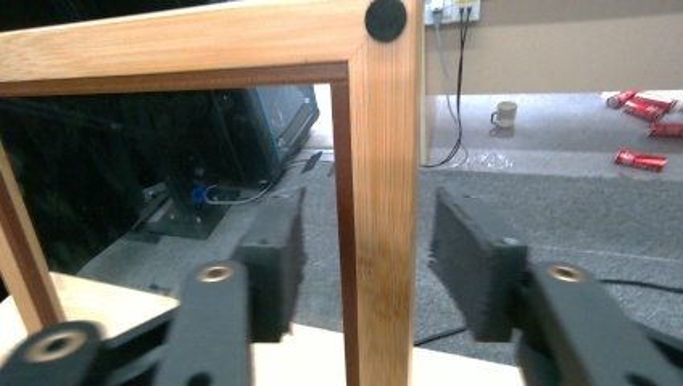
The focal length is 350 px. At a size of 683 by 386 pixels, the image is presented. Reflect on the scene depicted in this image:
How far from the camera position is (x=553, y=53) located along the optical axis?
1.143 m

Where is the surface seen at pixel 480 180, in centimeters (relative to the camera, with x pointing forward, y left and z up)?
(143.3, -57.3, 4.8)

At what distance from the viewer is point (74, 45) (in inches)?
3.76

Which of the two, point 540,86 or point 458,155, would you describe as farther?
point 458,155

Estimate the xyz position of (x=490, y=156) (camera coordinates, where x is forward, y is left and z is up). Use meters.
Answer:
(1.537, -0.658, 0.158)

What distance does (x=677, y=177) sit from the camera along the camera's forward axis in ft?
4.151

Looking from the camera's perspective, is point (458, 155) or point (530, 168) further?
point (458, 155)

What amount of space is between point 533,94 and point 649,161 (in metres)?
0.529

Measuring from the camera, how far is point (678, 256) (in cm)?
103.9

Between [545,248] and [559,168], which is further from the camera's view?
[559,168]

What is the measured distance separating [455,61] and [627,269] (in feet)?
2.795

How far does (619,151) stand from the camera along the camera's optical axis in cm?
139.8

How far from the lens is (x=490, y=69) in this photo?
48.32 inches

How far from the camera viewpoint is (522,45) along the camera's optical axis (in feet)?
3.774

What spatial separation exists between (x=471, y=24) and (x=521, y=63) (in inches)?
8.67

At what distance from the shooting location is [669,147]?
54.80 inches

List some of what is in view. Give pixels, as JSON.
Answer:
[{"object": "lid", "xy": [379, 161]}]

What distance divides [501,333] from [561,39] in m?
1.338
